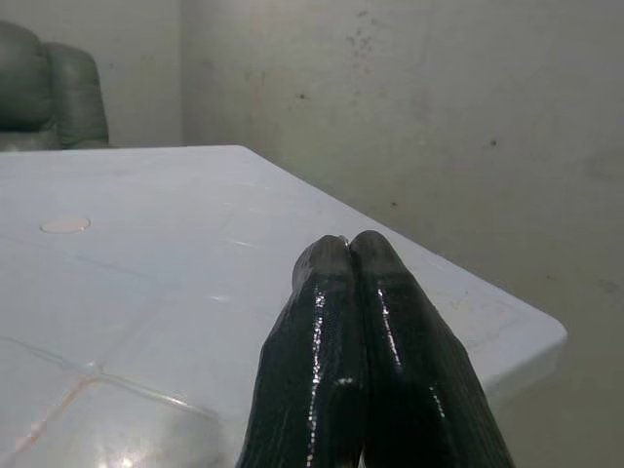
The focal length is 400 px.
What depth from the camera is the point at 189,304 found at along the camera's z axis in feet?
1.202

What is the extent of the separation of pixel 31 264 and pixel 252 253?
222 mm

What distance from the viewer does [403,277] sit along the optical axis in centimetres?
7.6

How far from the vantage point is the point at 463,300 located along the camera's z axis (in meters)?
0.402

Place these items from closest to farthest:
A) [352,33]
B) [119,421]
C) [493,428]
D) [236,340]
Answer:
[493,428]
[119,421]
[236,340]
[352,33]

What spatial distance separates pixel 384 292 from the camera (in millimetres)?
72

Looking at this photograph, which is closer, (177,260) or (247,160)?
(177,260)

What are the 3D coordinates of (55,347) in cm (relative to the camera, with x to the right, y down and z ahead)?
(-18.8, 8.7, 29.8)

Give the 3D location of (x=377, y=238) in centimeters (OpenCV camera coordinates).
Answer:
(1.7, 0.2, 9.6)

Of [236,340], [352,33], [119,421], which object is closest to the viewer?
[119,421]

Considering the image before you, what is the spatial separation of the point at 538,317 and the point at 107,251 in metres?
0.456

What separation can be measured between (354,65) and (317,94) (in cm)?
12.3

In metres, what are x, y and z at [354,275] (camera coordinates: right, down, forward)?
(0.009, 0.009, 0.081)

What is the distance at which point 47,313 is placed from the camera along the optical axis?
0.334 meters

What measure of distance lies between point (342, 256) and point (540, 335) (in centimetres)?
35.6

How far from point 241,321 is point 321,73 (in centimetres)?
72.9

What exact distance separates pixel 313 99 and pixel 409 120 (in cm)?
26.8

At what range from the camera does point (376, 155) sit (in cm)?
84.4

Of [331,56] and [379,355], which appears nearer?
[379,355]

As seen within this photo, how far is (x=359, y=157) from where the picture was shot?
0.876 meters

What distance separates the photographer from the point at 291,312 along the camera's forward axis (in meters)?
0.069

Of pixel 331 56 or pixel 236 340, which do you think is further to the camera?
pixel 331 56

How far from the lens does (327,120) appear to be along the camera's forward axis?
0.930 meters
